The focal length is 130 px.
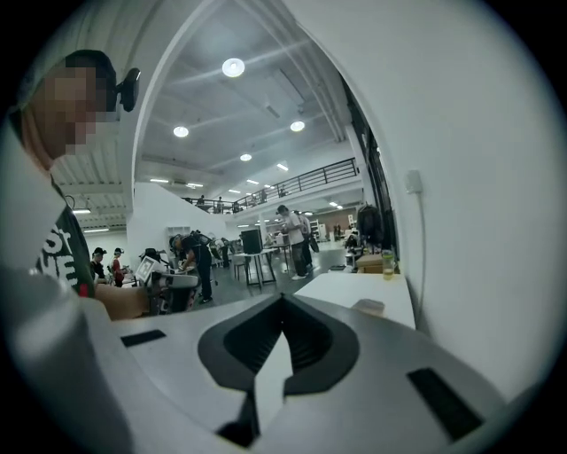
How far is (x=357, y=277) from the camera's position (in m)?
0.852

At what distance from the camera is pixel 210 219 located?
618.6cm

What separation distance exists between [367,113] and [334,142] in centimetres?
608.3

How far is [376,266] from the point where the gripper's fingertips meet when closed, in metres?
1.162

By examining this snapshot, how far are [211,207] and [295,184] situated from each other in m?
5.049

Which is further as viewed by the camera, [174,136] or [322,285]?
[174,136]

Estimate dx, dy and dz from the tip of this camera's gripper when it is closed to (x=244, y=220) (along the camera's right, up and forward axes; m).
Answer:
(-2.379, 0.467, 7.562)

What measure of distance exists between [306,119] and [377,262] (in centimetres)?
576.0

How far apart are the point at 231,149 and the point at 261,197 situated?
292.7 centimetres

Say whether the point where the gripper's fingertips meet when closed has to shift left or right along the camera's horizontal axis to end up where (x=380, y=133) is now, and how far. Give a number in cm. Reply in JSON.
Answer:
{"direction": "right", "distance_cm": 62.9}

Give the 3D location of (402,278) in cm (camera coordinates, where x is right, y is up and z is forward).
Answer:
(73.4, -32.3, 65.0)

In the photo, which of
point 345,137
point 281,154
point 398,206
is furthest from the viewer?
point 281,154

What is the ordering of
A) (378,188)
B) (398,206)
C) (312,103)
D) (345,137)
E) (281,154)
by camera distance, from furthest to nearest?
(281,154)
(345,137)
(312,103)
(378,188)
(398,206)

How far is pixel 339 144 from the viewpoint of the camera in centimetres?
539.1

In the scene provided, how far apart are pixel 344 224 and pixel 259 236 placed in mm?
5334

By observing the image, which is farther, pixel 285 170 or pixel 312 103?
pixel 285 170

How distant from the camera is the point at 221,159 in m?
6.197

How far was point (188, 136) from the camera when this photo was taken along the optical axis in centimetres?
427.1

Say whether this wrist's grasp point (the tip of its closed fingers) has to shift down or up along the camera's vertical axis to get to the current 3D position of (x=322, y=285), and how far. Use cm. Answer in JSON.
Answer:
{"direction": "down", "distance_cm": 34.7}

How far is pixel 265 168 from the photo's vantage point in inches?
284.37

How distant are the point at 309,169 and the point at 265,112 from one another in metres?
3.277

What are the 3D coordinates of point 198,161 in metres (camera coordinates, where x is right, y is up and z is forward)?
(-4.639, 3.478, 5.947)

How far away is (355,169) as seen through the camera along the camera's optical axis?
509.1 centimetres

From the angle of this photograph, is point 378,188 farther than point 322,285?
Yes

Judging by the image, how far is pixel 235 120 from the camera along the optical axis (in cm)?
410.5

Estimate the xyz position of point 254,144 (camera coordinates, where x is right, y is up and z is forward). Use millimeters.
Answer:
(-1449, 3877, 5635)

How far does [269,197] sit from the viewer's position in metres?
7.354
